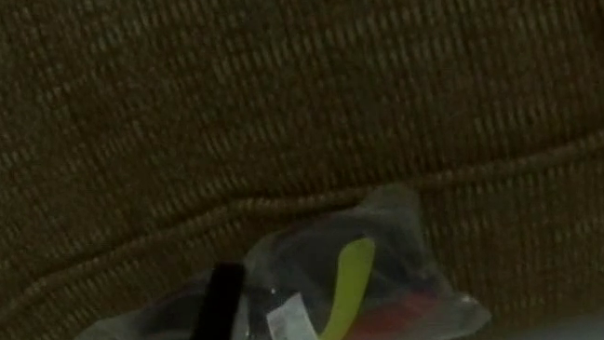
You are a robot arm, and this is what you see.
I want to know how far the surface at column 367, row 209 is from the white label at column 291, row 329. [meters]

Just about 0.054 m.

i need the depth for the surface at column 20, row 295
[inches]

Estimated at 10.5 in.

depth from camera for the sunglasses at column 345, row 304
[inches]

Depth: 9.6 in.

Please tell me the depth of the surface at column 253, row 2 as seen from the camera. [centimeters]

Roughly 22.3 cm from the viewpoint.

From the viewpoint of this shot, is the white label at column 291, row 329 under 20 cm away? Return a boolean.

false

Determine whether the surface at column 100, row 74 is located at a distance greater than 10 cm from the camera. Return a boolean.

true

